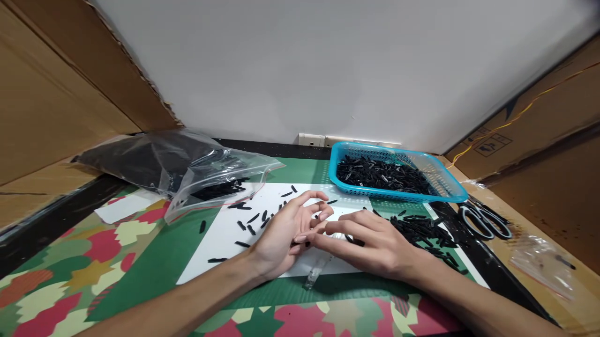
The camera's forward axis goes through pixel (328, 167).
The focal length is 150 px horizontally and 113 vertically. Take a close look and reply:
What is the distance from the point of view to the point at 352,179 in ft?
1.117

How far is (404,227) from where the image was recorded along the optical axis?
0.947ft

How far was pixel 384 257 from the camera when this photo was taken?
0.152m

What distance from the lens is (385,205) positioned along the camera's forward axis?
1.113 ft

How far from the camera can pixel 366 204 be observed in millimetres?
333

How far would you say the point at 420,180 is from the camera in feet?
1.272

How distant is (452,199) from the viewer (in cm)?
30.7

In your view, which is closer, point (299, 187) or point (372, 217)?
point (372, 217)

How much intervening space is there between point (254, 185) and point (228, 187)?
0.162ft

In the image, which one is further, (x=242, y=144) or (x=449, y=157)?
(x=449, y=157)

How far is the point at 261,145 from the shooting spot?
47.2cm

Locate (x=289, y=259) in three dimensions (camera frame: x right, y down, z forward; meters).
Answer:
(-0.049, 0.155, 0.190)

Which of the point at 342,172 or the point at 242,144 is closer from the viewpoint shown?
the point at 342,172

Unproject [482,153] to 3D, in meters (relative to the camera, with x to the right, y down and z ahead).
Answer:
(0.456, -0.056, 0.444)

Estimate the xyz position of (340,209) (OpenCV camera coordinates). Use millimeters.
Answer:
(25, 116, 312)

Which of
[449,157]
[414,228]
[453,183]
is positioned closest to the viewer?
[414,228]

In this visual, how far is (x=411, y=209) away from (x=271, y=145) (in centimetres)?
44.6

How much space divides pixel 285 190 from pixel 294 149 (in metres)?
0.206

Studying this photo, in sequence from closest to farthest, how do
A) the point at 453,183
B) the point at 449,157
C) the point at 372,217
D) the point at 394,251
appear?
the point at 394,251, the point at 372,217, the point at 453,183, the point at 449,157

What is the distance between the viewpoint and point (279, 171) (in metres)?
0.379

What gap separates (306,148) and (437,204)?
0.414 m

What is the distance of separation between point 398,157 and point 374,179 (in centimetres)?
17.5

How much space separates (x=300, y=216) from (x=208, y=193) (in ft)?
0.641
